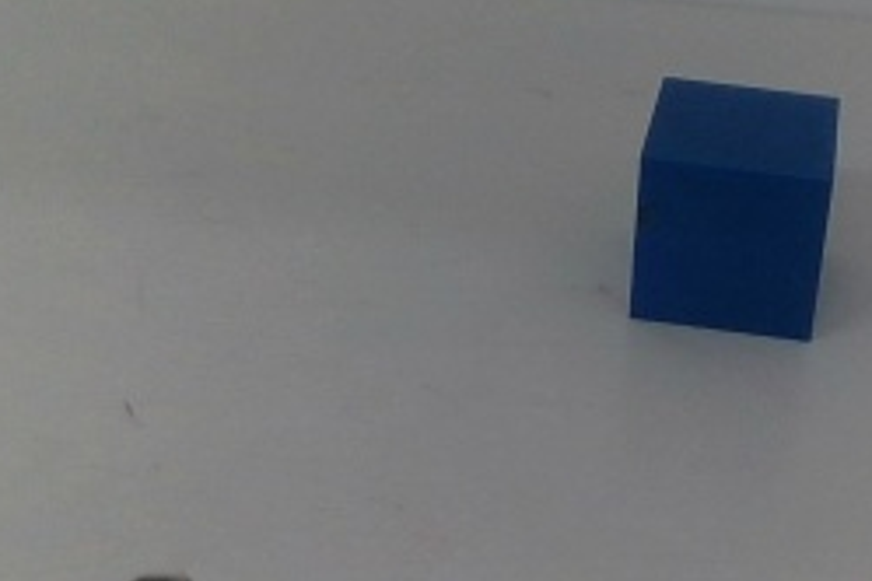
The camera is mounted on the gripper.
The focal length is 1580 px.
How far should the jaws open to grab the blue cube? [inches] No need to be exact. Maybe 2 inches.
Distance of the desk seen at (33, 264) relative to the blue cube seen at (737, 208)? [inches] No need to be exact. That's roughly 8 inches.
How far does the blue cube lie from the point of view of this shot? [inches] No need to be exact. Close to 17 inches.
What depth does the camera see the desk at? [inches] No need to be exact. That's 17 inches.
